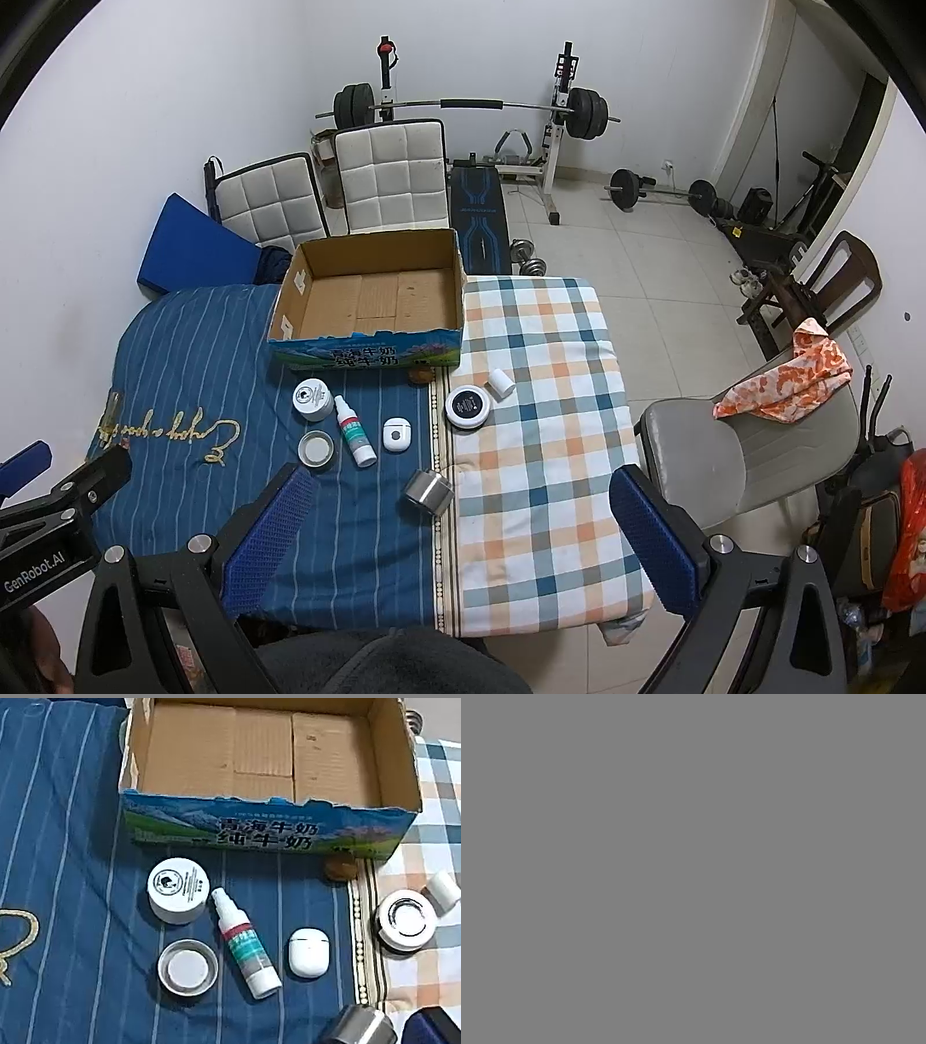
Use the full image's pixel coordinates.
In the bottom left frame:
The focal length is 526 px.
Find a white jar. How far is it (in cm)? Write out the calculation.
Location: (178, 887)
Endpoints: (178, 857), (178, 924)
Apparent size = 924 - 857 = 67 px
Physical size ≈ 7.3 cm
Distance = focal length * physical size / apparent size = 526 * 7.3 / 67 = 57.3 cm
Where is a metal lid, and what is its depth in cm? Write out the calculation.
Location: (190, 968)
Endpoints: (157, 969), (219, 969)
Apparent size = 219 - 157 = 62 px
Physical size ≈ 6.5 cm
Distance = focal length * physical size / apparent size = 526 * 6.5 / 62 = 55.1 cm
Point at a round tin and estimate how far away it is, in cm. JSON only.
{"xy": [406, 921], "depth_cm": 56.0}
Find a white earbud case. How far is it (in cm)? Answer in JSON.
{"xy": [307, 954], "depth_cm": 54.7}
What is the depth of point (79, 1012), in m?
0.526
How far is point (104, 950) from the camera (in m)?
0.562
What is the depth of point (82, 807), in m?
0.649
